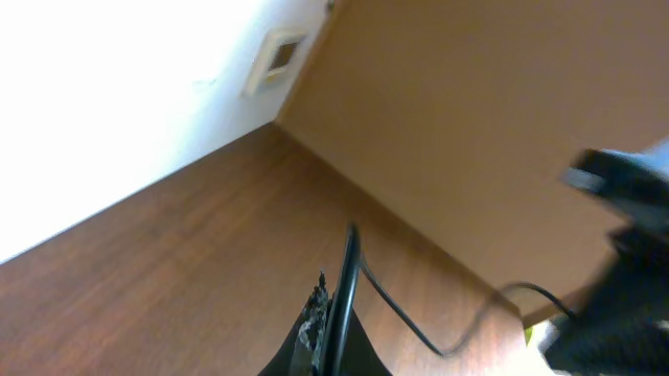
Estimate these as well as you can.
### Which has the larger distance to the camera, the spot at x=629, y=269 or the spot at x=15, y=127?
the spot at x=15, y=127

### Depth of the spot at x=452, y=263 from the viewer (inches)? Roughly is fine. Spell it out.
thirty-three inches

### What's the distance to the spot at x=56, y=67 from the camera position (inches)? Roughly is fine. Spell it out.
eleven inches

### How far is the spot at x=192, y=87 from where the picture was taken (inches)? Roughly is fine. Spell it out.
nineteen inches

